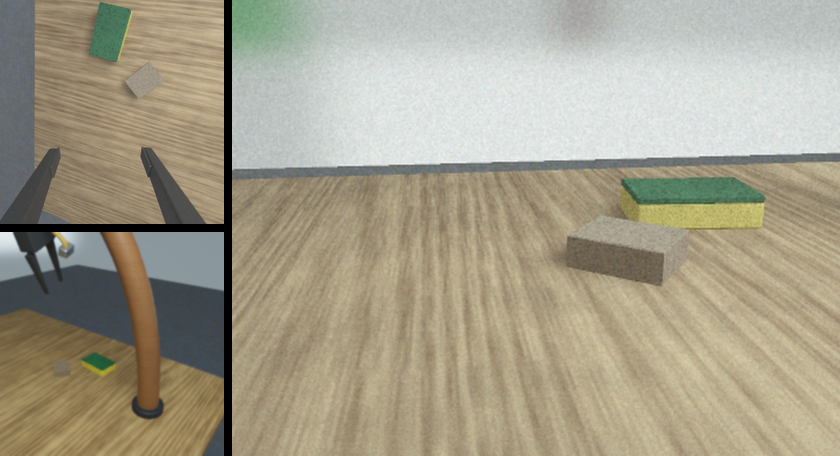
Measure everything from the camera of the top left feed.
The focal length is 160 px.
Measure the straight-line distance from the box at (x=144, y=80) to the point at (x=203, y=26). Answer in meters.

0.148 m

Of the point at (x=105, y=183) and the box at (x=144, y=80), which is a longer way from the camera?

the point at (x=105, y=183)

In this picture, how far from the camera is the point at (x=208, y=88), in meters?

0.359 m

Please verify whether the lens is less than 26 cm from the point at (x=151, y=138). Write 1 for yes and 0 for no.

0

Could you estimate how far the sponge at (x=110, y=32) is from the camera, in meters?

0.337 m

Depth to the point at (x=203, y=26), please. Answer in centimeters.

32.3 cm

